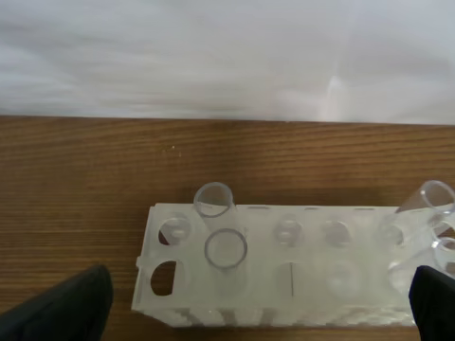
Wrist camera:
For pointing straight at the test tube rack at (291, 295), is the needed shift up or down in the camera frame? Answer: The answer is down.
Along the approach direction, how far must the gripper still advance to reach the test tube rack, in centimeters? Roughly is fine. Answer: The test tube rack: 4cm.
